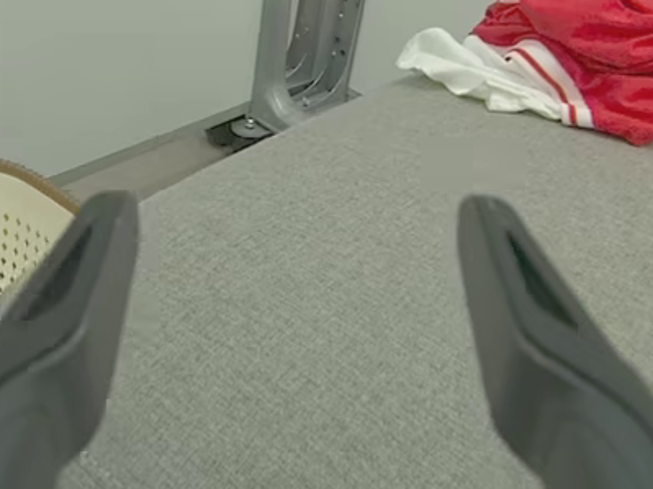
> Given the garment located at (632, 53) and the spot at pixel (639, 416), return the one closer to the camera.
spot at pixel (639, 416)
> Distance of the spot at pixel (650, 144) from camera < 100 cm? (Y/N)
Y
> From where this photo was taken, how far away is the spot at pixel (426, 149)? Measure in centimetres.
42.7
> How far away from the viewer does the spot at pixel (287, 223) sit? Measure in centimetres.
35.8
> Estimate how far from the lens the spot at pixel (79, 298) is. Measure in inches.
3.2
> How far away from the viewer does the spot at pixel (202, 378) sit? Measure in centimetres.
28.8
